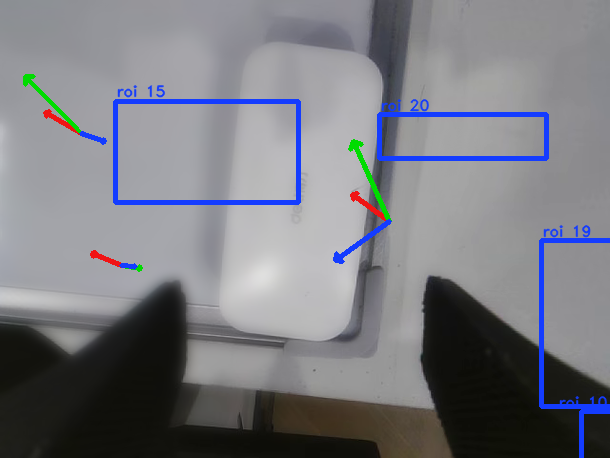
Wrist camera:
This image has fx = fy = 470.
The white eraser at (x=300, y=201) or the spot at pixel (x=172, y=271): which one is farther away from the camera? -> the spot at pixel (x=172, y=271)
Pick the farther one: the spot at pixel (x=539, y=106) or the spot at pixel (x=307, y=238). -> The spot at pixel (x=539, y=106) lies farther out.
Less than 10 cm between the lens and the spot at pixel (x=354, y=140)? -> Nope
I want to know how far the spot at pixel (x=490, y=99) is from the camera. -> 24.1 cm from the camera.
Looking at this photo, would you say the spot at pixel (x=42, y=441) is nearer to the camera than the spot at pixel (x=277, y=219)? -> Yep
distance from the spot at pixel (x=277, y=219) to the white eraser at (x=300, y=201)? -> roughly 1.3 cm
